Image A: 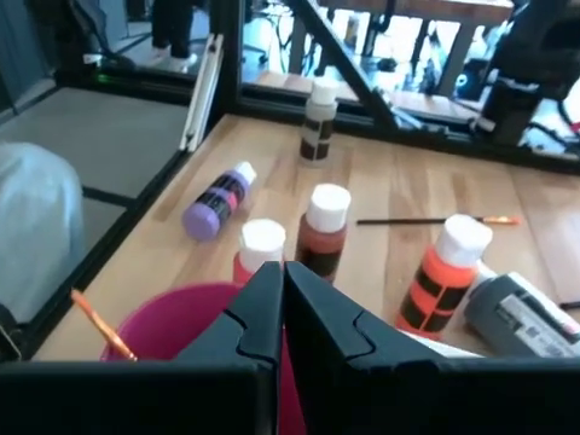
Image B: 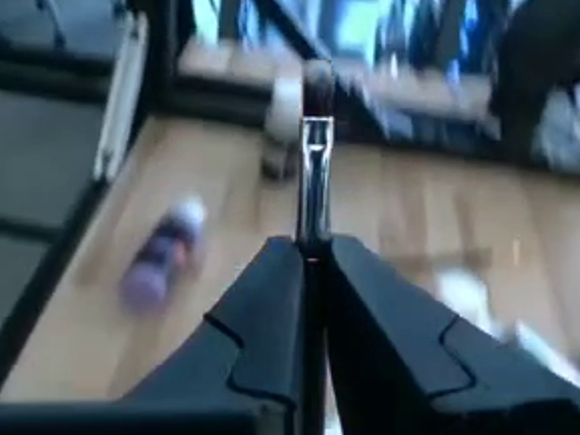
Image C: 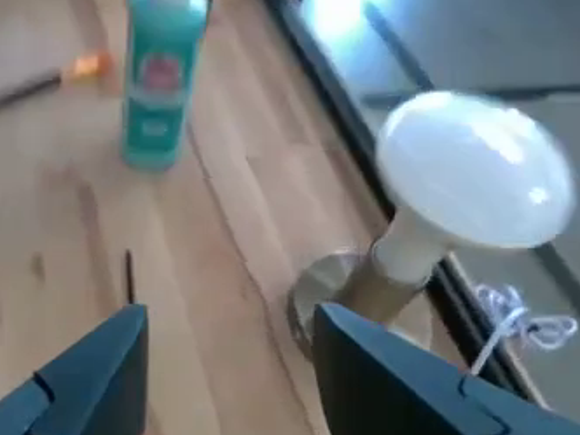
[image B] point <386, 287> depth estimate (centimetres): 8.6
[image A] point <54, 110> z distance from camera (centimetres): 216.5
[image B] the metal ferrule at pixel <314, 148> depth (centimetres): 10.4
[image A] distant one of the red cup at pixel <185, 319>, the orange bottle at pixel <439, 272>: orange bottle
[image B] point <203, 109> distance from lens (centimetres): 65.0
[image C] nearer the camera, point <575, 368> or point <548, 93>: point <575, 368>
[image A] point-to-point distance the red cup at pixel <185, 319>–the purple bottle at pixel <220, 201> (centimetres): 20.7
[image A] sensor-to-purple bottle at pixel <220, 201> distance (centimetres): 35.6
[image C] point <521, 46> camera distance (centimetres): 247.2
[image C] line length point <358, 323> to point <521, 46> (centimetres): 262.9
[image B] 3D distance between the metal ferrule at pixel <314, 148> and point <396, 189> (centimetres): 51.4
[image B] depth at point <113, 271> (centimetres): 48.4
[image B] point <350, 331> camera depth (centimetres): 8.7
